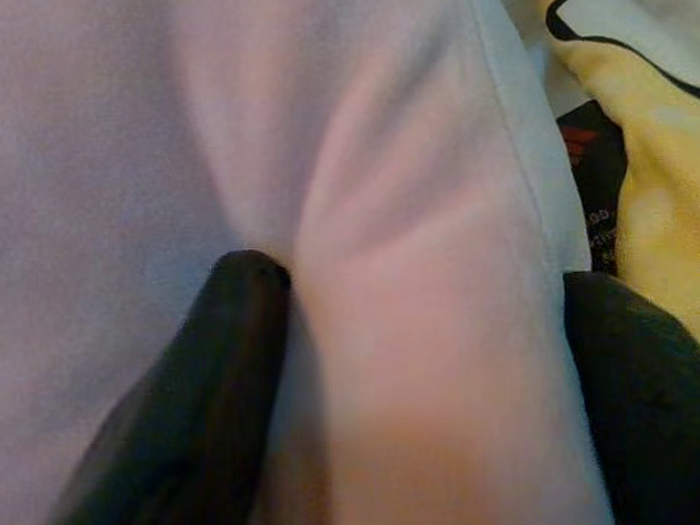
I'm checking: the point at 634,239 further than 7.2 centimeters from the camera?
Yes.
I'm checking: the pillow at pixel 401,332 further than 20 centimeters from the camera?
No.
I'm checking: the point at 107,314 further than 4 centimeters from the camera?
Yes.
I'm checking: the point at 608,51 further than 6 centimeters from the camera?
Yes.
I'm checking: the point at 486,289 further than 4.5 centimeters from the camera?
Yes.
